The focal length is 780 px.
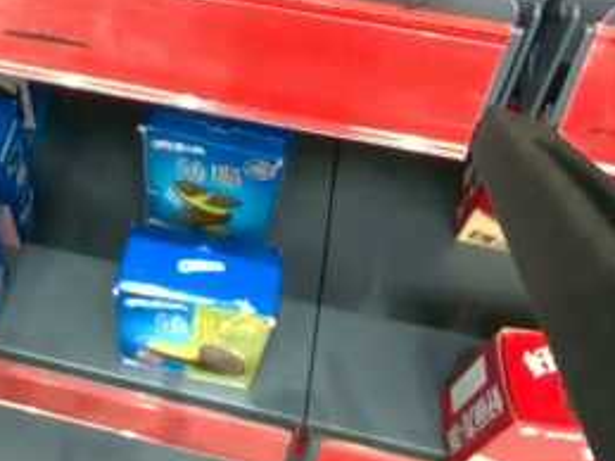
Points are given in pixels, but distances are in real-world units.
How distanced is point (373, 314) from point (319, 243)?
0.069 m

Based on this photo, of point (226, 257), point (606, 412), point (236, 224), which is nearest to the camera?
point (606, 412)

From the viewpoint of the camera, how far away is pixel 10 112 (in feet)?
1.652

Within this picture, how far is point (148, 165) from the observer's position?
54.1cm

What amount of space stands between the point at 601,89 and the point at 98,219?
473mm

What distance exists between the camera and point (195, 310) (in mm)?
474

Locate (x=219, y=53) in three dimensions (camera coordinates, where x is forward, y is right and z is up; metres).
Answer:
(0.221, -0.025, 0.051)

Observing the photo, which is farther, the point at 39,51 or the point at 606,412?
the point at 39,51

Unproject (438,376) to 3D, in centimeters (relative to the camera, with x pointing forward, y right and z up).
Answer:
(60.7, 8.9, -10.3)

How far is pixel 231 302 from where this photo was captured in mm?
467

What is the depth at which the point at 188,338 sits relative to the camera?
51.0cm

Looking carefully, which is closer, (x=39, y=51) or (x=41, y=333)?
(x=39, y=51)

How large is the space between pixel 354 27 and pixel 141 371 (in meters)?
0.411

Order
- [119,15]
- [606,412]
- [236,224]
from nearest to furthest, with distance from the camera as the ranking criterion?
[606,412]
[119,15]
[236,224]

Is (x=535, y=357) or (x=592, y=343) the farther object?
(x=535, y=357)

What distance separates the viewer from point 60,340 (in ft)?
1.865

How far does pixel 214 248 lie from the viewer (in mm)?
478

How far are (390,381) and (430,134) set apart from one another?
15.34 inches

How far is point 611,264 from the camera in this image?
3.90 inches

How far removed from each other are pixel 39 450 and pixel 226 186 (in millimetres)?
504

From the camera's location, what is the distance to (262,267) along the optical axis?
478 mm

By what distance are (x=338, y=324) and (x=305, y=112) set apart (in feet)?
1.296

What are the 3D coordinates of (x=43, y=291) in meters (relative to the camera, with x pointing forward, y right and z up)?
(0.583, -0.203, -0.049)
